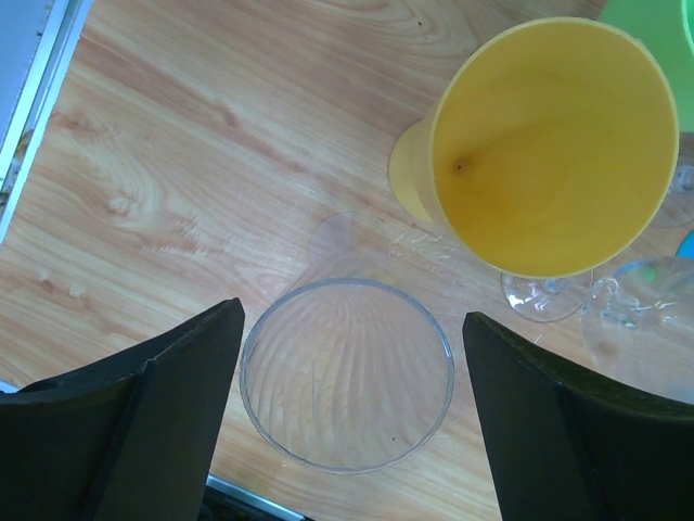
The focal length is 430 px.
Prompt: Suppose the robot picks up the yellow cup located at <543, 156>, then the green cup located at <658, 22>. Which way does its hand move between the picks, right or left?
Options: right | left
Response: right

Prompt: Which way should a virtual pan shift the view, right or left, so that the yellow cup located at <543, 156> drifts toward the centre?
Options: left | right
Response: right

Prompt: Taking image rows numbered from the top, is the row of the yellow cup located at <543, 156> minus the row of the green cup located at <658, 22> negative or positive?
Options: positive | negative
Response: positive

